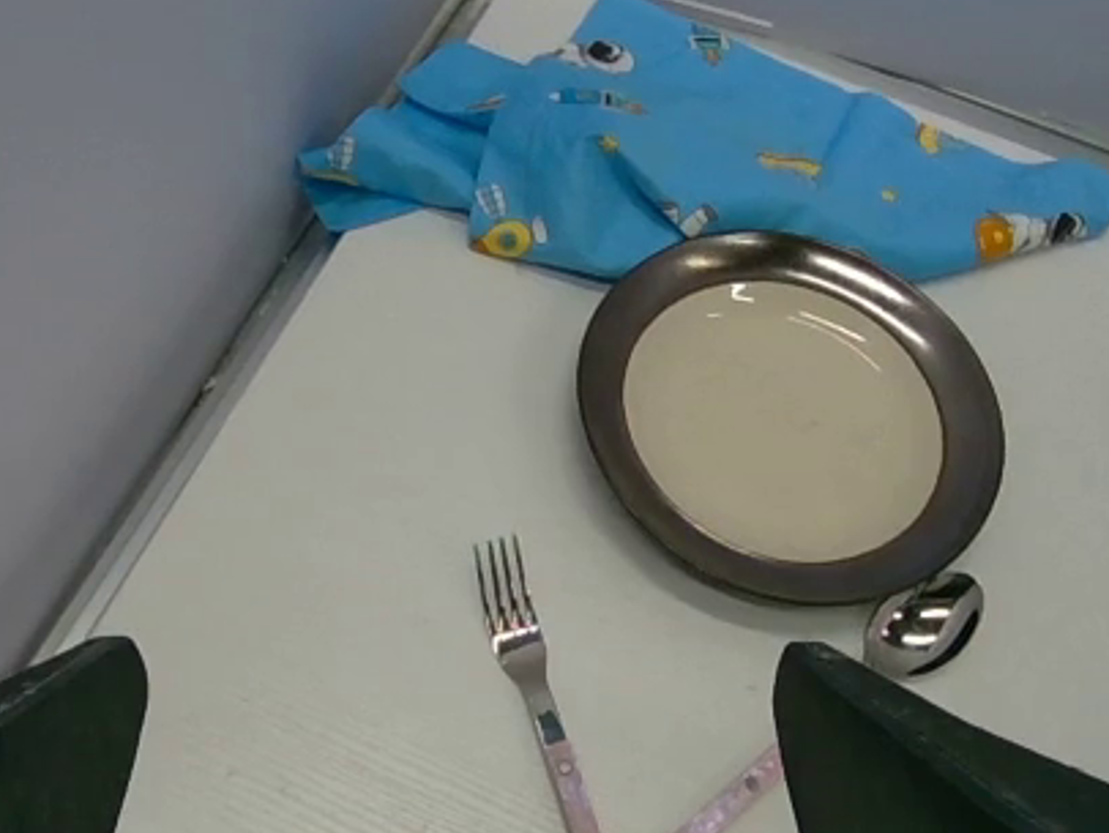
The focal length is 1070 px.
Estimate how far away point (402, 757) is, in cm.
47.8
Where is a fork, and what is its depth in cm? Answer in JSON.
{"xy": [569, 777], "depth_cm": 47.5}
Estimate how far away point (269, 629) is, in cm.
50.0
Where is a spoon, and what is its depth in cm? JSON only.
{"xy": [921, 621], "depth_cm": 50.5}
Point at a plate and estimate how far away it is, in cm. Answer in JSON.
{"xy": [790, 416], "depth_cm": 57.3}
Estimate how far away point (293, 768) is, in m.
0.472
